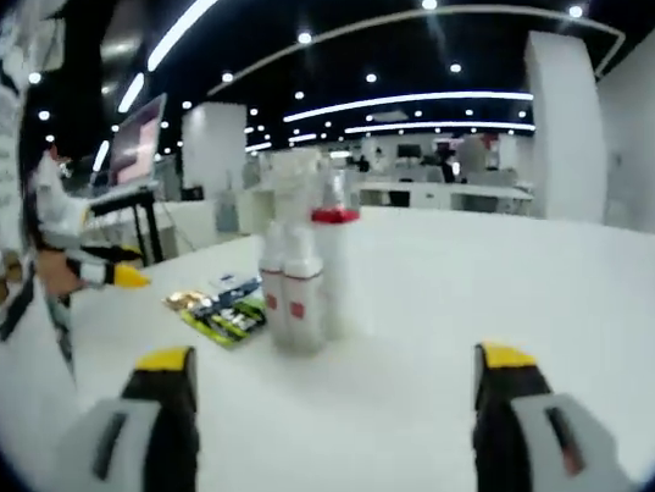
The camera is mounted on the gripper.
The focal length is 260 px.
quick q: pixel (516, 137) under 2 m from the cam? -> No.
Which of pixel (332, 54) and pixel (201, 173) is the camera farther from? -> Pixel (201, 173).
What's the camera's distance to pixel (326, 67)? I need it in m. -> Around 3.4 m.
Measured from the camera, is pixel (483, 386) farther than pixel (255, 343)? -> No.
